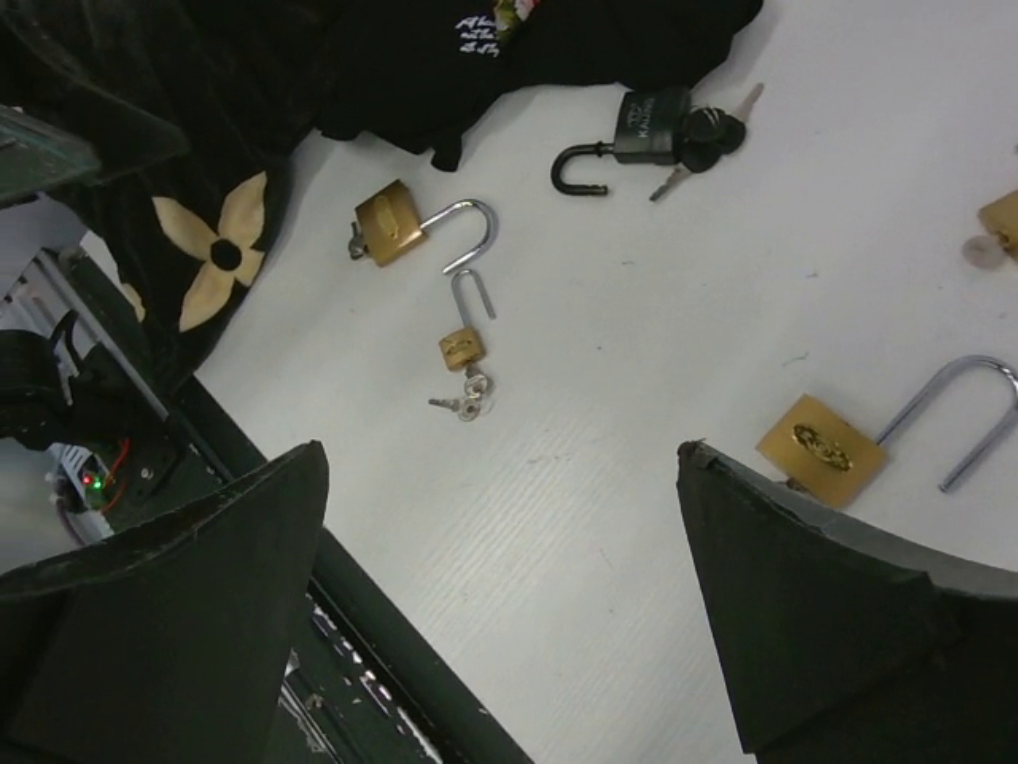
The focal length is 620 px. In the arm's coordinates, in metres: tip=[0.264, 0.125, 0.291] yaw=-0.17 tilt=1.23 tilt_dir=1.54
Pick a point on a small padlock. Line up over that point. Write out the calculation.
Small padlock: pixel (462, 349)
Where the gripper would land: (668, 536)
Gap right in the picture: about -0.144 m
Gap up in the picture: about 0.145 m
Picture right, in the arm's axes = (cos(yaw), sin(yaw)) = (cos(-0.17), sin(-0.17)) = (0.986, -0.169)
Picture up, in the arm's axes = (-sin(yaw), cos(yaw)) = (0.169, 0.986)
Move = gap right * picture right + gap up * picture up = -0.144 * (0.986, -0.169) + 0.145 * (0.169, 0.986) = (-0.117, 0.167) m
Target = tip + move = (0.264, 0.125) + (-0.117, 0.167) = (0.147, 0.292) m
Distance to move = sqrt((-0.117)^2 + 0.167^2) = 0.204 m
Lined up to begin with (within 0.02 m)? 0.204 >= 0.02, so no
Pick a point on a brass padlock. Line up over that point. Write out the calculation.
Brass padlock: pixel (815, 446)
Where the gripper would land: (668, 536)
Gap right in the picture: about 0.092 m
Gap up in the picture: about 0.048 m
Picture right, in the arm's axes = (cos(yaw), sin(yaw)) = (cos(-0.17), sin(-0.17)) = (0.986, -0.169)
Picture up, in the arm's axes = (-sin(yaw), cos(yaw)) = (0.169, 0.986)
Move = gap right * picture right + gap up * picture up = 0.092 * (0.986, -0.169) + 0.048 * (0.169, 0.986) = (0.099, 0.032) m
Target = tip + move = (0.264, 0.125) + (0.099, 0.032) = (0.363, 0.157) m
Distance to move = sqrt(0.099^2 + 0.032^2) = 0.104 m
Lined up to begin with (within 0.02 m)? 0.104 >= 0.02, so no
